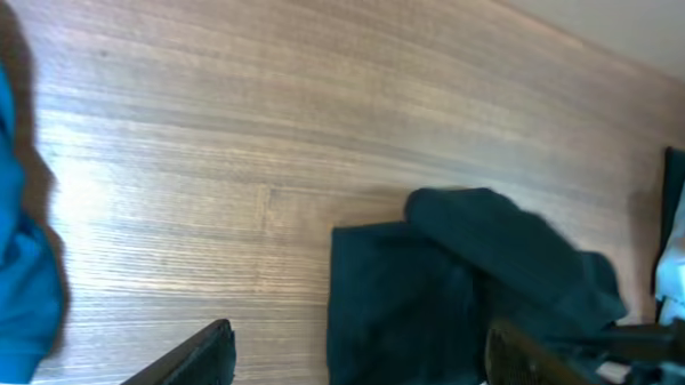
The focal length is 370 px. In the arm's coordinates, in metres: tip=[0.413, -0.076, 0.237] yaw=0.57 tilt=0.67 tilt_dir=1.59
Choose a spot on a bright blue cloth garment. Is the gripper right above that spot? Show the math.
Bright blue cloth garment: at (29, 287)
Where the gripper would land: (253, 270)
Error right in the picture ~ -0.151 m
Error up in the picture ~ -0.006 m
Picture right, in the arm's axes = (cos(yaw), sin(yaw)) = (cos(0.57), sin(0.57)) = (0.842, 0.540)
Picture up, in the arm's axes = (-sin(yaw), cos(yaw)) = (-0.540, 0.842)
Move = error right * picture right + error up * picture up = -0.151 * (0.842, 0.540) + (-0.006) * (-0.540, 0.842) = (-0.124, -0.087) m
Target = tip + move = (0.413, -0.076) + (-0.124, -0.087) = (0.289, -0.163) m
Distance to move = sqrt((-0.124)**2 + (-0.087)**2) = 0.151 m
Lined up (within 0.02 m)? 0.151 >= 0.02, so no
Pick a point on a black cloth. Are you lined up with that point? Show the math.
Black cloth: at (473, 250)
Where the gripper would land: (253, 270)
Error right in the picture ~ 0.181 m
Error up in the picture ~ 0.019 m
Picture right, in the arm's axes = (cos(yaw), sin(yaw)) = (cos(0.57), sin(0.57)) = (0.842, 0.540)
Picture up, in the arm's axes = (-sin(yaw), cos(yaw)) = (-0.540, 0.842)
Move = error right * picture right + error up * picture up = 0.181 * (0.842, 0.540) + 0.019 * (-0.540, 0.842) = (0.142, 0.114) m
Target = tip + move = (0.413, -0.076) + (0.142, 0.114) = (0.555, 0.038) m
Distance to move = sqrt(0.142**2 + 0.114**2) = 0.182 m
Lined up (within 0.02 m)? 0.182 >= 0.02, so no
